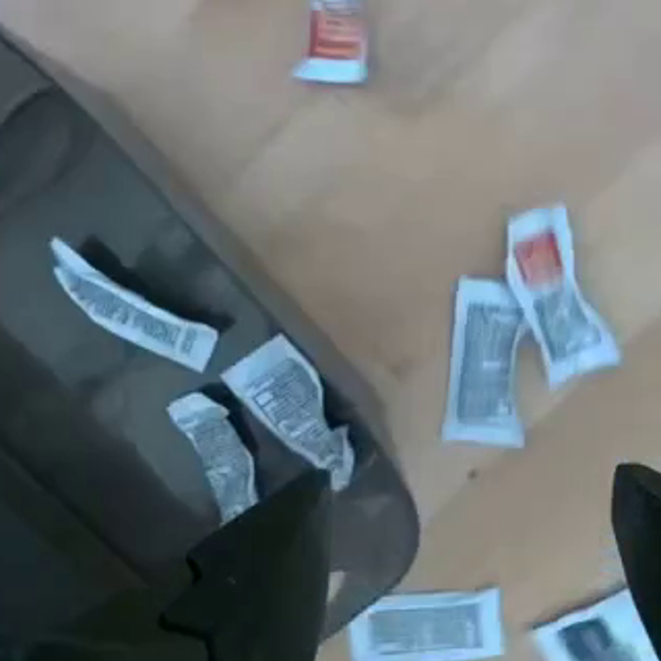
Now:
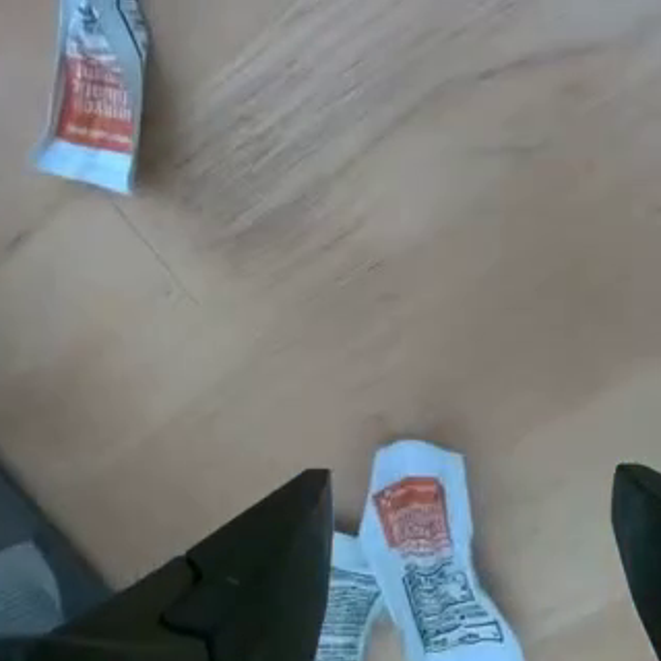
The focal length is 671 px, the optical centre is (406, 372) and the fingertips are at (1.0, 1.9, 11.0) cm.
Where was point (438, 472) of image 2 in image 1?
[549, 223]
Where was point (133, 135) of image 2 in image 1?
[359, 47]
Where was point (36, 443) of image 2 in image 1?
[286, 258]
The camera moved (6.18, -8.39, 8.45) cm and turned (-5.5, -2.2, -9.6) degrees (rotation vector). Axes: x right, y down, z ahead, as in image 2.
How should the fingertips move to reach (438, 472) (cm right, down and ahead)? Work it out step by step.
Same point in image 1: (549, 223)
Lens distortion: small
Without the rotation = (549, 223) rotated by (5.5, 2.2, 9.6) degrees = (609, 182)
Disparity in y = 182 − 472 = -290 px
Pixels from centre = 182 − 372 = -190 px
Depth = (focal length × move down − pixels from centre × move ahead) / disparity = (671 × (-8.39) − (-190) × 8.45) / (-290) = (-5629.69 − (-1605.5)) / (-290) = -4024.19 / (-290) = 13.9 cm
Right of the camera = (x − centre x) × depth / focal length = (438 − 406) × 13.9 / 671 = 0.7 cm
Down from the camera = (y − centre y) × depth / focal length = (472 − 372) × 13.9 / 671 = 2.1 cm
Offset = (right, down, depth) − fingertips = (0.7, 2.1, 13.9) − (1.0, 1.9, 11.0) = (-0.3, 0.2, 2.9) cm
Would the fingertips close on that exact spot? no
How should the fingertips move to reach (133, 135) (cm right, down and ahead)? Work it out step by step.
Same point in image 1: (359, 47)
Lens distortion: small
Without the rotation = (359, 47) rotated by (5.5, 2.2, 9.6) degrees = (446, -38)
Disparity in x = 446 − 133 = 313 px
Pixels from centre = 446 − 406 = 40 px
Depth = (focal length × move right − pixels from centre × move ahead) / disparity = (671 × 6.18 − 40 × 8.45) / 313 = (4146.78 − 338) / 313 = 3808.78 / 313 = 12.2 cm
Right of the camera = (x − centre x) × depth / focal length = (133 − 406) × 12.2 / 671 = -5.0 cm
Down from the camera = (y − centre y) × depth / focal length = (135 − 372) × 12.2 / 671 = -4.3 cm
Offset = (right, down, depth) − fingertips = (-5.0, -4.3, 12.2) − (1.0, 1.9, 11.0) = (-6.0, -6.2, 1.2) cm
Would the fingertips close on that exact spot? no
